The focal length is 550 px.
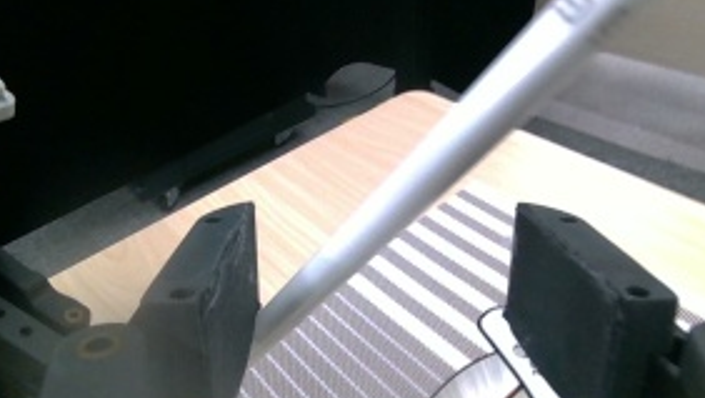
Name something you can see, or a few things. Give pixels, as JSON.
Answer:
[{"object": "chopstick", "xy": [461, 121]}]

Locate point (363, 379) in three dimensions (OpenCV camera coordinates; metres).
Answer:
(0.007, 0.106, 0.320)

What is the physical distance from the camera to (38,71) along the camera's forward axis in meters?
1.11

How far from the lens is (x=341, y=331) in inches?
13.71

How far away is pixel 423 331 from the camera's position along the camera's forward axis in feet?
1.12

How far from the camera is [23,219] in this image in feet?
4.06

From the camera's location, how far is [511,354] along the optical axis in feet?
0.74

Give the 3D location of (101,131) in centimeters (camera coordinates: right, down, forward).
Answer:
(-59.5, -16.0, 126.9)

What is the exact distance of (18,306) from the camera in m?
0.16

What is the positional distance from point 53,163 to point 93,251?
0.31 metres

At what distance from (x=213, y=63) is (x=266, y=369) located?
3.955 feet

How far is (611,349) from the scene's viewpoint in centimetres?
7.3

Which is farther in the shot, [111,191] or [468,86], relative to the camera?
[468,86]

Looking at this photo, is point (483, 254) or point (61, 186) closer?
point (483, 254)

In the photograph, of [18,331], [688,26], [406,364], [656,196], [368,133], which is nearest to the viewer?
[18,331]

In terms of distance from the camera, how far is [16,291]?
16.1 cm

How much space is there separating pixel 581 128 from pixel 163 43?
124.5 cm

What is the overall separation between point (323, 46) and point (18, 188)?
91.0cm
